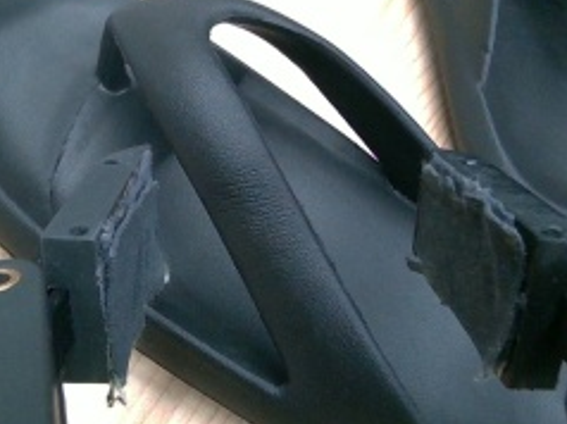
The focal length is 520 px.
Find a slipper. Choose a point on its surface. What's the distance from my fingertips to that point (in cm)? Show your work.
Where the fingertips would meet: pixel (280, 213), depth ≈ 11.4 cm
Slipper: pixel (301, 327), depth ≈ 13.8 cm
Forward = object depth - fingertip depth = 13.8 - 11.4 = 2.4 cm
Right of the fingertips ≈ 0.8 cm
Down from the fingertips ≈ 3.2 cm
Total distance = sqrt(forward^2 + right^2 + down^2) = sqrt(2.4^2 + 0.8^2 + 3.2^2) = 4.1 cm
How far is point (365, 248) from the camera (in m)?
0.18
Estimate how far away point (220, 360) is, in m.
0.15
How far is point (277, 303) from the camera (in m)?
0.14
